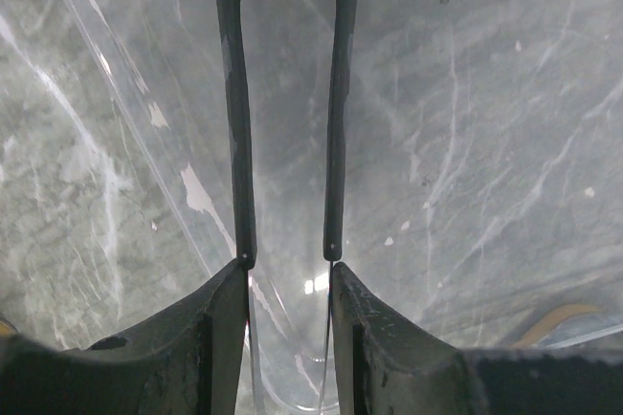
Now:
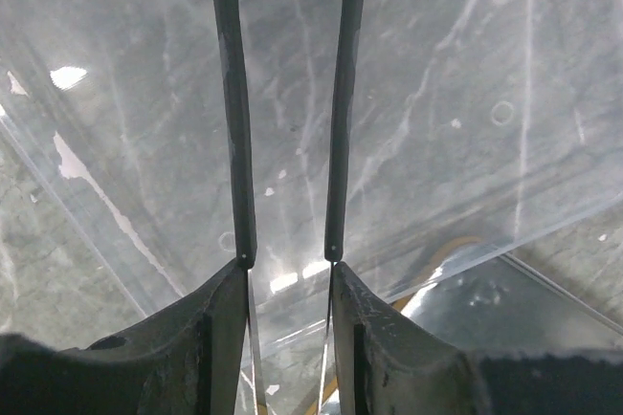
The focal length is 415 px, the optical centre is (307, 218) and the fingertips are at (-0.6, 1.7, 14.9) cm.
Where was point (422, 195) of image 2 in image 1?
[541, 259]
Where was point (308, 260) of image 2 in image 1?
[414, 311]
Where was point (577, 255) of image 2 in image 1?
out of view
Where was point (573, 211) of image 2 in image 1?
out of view
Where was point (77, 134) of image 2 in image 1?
[209, 168]
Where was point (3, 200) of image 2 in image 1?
[124, 224]
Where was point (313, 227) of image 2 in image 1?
[426, 279]
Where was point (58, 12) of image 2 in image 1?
[214, 51]
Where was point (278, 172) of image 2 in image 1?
[402, 223]
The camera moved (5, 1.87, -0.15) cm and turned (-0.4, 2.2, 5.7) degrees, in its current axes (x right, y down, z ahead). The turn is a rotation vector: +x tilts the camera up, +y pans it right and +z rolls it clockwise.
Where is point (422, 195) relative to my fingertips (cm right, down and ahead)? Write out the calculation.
Match in image 1: (541, 259)
Lens distortion: small
Without the rotation = (541, 259) rotated by (0.4, -2.2, -5.7) degrees = (523, 233)
Parallax in x = 523 - 422 = 101 px
Pixels from centre = 523 - 307 = 216 px
Depth = (focal length · move right - pixels from centre · move ahead) / parallax = (415 · 5 - 216 · (-0.15)) / 101 = (2075 - (-32.4)) / 101 = 2107.4 / 101 = 20.9 cm
Right of the camera = (x - centre x) · depth / focal length = (422 - 307) · 20.9 / 415 = 5.8 cm
Down from the camera = (y - centre y) · depth / focal length = (195 - 218) · 20.9 / 415 = -1.2 cm
Offset = (right, down, depth) - fingertips = (5.8, -1.2, 20.9) - (-0.6, 1.7, 14.9) = (6.4, -2.9, 6.0) cm
Between the fingers? no
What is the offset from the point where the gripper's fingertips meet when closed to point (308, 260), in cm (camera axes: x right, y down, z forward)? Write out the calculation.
Match in image 1: (414, 311)
Lens distortion: small
Without the rotation = (414, 311) rotated by (0.4, -2.2, -5.7) degrees = (405, 297)
Parallax in x = 405 - 308 = 97 px
Pixels from centre = 405 - 307 = 98 px
Depth = (focal length · move right - pixels from centre · move ahead) / parallax = (415 · 5 - 98 · (-0.15)) / 97 = (2075 - (-14.7)) / 97 = 2089.7 / 97 = 21.5 cm
Right of the camera = (x - centre x) · depth / focal length = (308 - 307) · 21.5 / 415 = 0.1 cm
Down from the camera = (y - centre y) · depth / focal length = (260 - 218) · 21.5 / 415 = 2.2 cm
Offset = (right, down, depth) - fingertips = (0.1, 2.2, 21.5) - (-0.6, 1.7, 14.9) = (0.7, 0.5, 6.6) cm
Between the fingers? no
